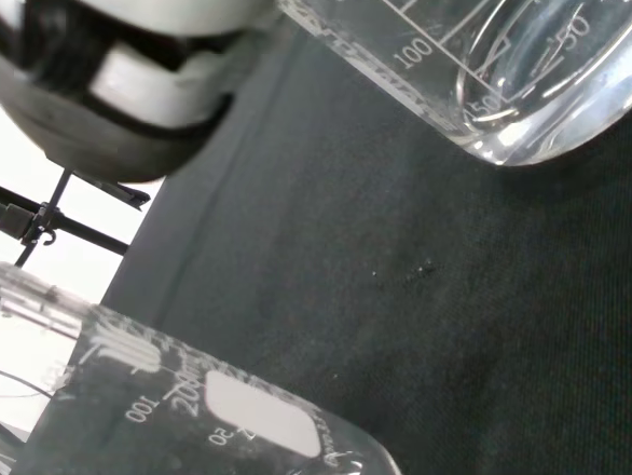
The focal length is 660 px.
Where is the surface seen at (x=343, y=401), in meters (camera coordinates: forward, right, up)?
(0.150, 0.006, -0.037)

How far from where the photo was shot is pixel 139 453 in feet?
0.276

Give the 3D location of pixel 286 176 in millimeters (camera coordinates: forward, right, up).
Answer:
(283, -13, 26)

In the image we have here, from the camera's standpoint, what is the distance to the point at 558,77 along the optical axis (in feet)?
0.383

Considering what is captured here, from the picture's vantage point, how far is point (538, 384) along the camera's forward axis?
0.104m

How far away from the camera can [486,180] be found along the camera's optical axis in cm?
14.8

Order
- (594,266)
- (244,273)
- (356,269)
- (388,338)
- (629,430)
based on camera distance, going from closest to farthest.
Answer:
(629,430)
(594,266)
(388,338)
(356,269)
(244,273)

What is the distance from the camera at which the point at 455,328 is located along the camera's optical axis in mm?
129

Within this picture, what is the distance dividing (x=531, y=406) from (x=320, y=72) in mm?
251

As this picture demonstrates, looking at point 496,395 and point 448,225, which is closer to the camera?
point 496,395

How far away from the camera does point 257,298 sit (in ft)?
0.767

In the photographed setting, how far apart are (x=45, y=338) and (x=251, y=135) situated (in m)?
0.312

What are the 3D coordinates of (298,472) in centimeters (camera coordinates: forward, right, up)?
(9.6, -0.3, -3.4)

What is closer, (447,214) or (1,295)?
(1,295)

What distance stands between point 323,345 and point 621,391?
9.1 centimetres

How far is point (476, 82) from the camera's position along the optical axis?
12.0 centimetres

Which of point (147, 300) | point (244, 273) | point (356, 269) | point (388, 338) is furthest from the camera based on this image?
point (147, 300)

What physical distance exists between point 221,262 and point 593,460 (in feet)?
0.739

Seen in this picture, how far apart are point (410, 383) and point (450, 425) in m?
0.017

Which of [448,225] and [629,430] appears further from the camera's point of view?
[448,225]

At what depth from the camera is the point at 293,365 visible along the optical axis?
180 mm

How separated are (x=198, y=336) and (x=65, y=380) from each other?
0.611ft

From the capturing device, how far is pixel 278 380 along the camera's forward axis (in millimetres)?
183
